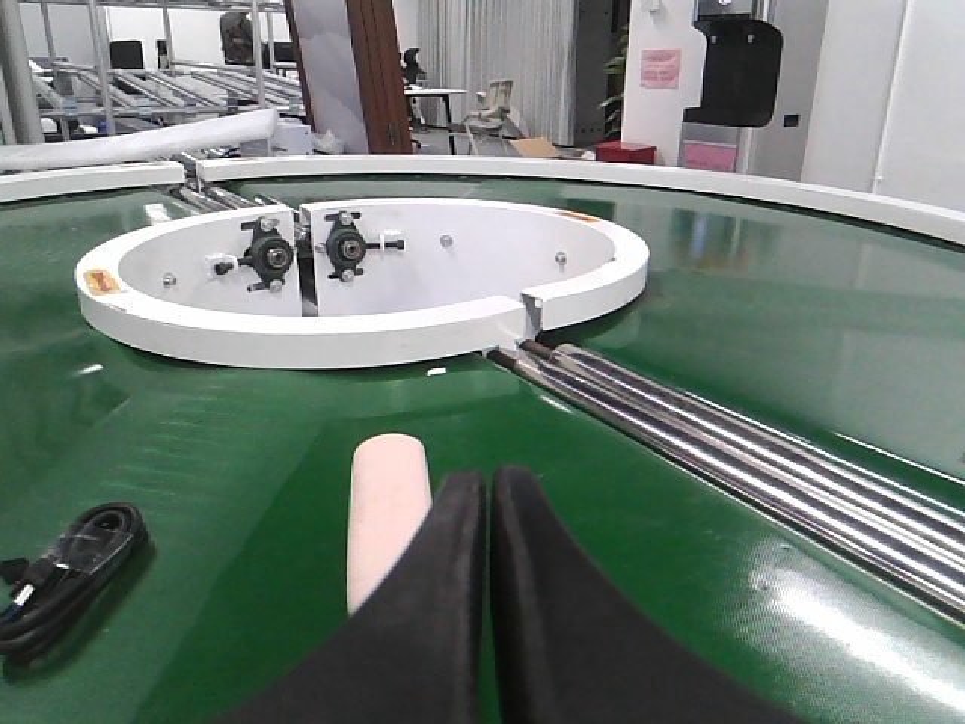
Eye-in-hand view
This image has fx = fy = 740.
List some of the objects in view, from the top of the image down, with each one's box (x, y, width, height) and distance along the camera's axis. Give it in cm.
metal rod: [511, 345, 454, 273], 41.9 cm
black plastic part: [0, 558, 29, 27], 37.1 cm

